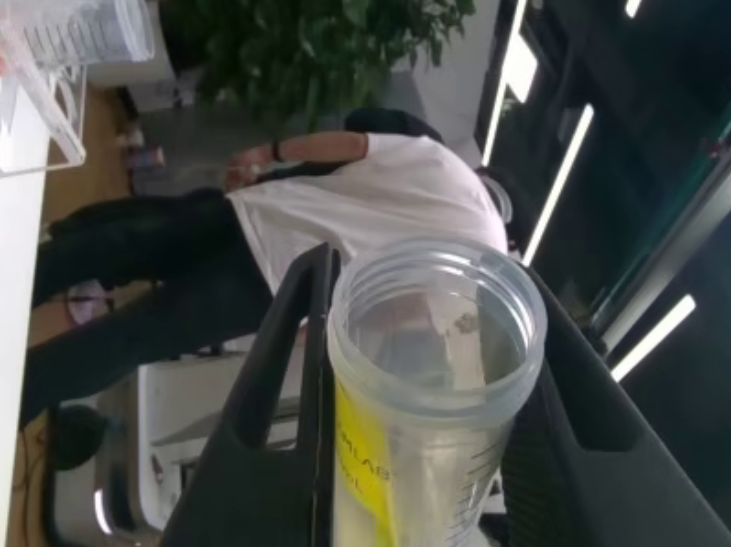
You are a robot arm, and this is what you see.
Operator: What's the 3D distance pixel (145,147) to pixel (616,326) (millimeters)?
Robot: ~3932 mm
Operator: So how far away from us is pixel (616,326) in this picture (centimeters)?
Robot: ~502 cm
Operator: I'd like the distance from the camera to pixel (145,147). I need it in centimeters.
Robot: ~325 cm
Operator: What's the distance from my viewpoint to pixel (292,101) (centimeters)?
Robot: ~311 cm
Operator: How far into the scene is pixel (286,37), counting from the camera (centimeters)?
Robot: ~279 cm
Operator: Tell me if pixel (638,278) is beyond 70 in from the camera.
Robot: Yes
